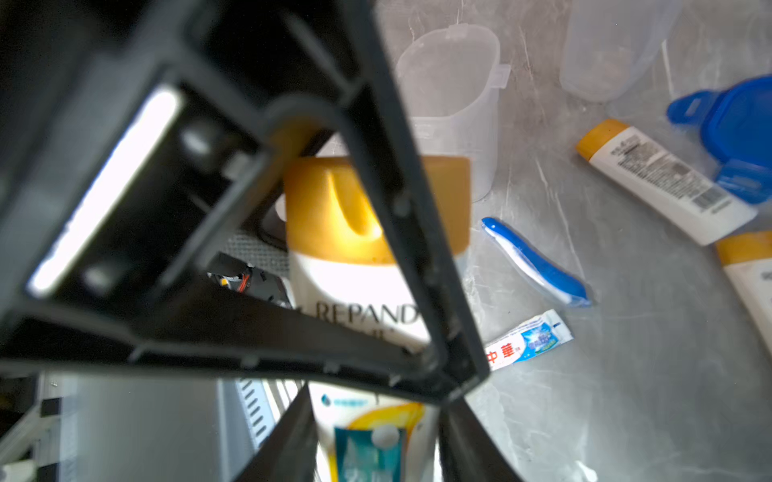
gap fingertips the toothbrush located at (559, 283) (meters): 0.21
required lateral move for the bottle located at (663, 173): right
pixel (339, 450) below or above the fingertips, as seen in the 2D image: below
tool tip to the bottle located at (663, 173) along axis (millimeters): 154
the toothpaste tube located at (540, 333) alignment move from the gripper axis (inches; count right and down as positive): [5, 3]
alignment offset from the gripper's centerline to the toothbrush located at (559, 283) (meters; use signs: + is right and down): [0.15, 0.05]
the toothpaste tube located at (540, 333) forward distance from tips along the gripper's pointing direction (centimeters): 11
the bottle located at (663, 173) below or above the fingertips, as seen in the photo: above
